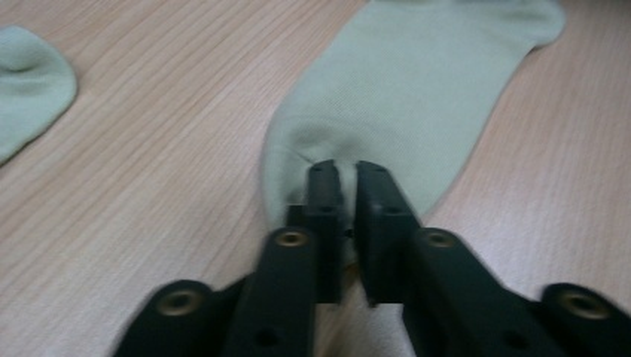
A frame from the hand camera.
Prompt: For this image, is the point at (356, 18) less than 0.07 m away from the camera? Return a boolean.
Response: false

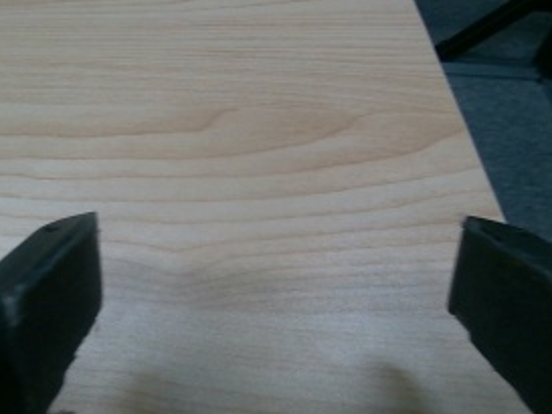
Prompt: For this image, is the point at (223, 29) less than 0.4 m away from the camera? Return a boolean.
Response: true

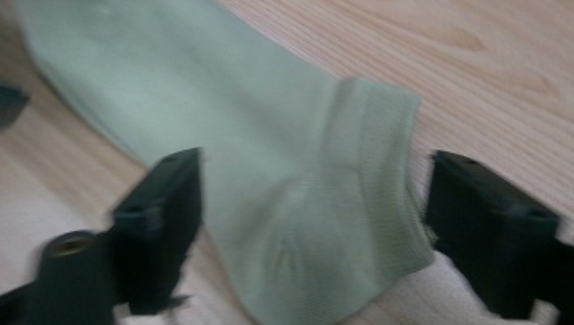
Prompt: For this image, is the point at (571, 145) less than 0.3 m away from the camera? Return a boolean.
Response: true

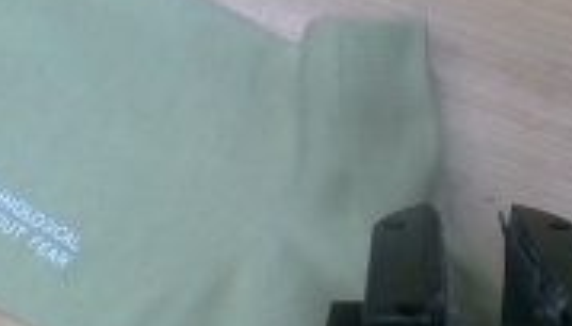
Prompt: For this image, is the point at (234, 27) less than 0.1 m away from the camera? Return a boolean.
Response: false

